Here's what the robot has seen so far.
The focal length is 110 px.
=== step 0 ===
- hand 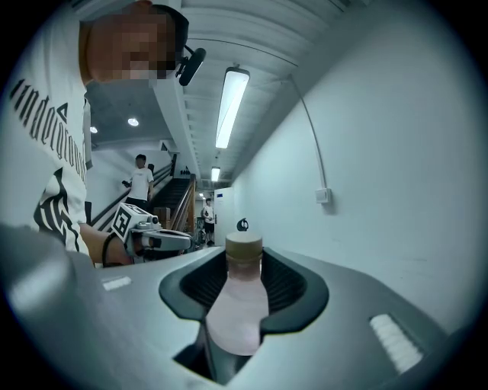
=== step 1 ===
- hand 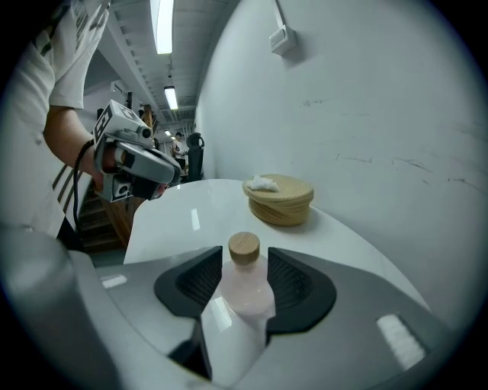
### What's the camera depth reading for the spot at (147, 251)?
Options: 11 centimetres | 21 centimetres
21 centimetres

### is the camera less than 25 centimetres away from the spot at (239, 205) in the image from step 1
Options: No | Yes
No

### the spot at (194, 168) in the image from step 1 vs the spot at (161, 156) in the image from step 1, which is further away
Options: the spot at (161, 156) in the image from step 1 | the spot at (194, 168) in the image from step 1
the spot at (194, 168) in the image from step 1

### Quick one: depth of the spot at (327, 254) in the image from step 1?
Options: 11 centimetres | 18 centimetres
18 centimetres

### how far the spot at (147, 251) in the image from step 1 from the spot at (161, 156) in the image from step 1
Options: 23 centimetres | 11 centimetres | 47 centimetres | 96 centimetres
23 centimetres

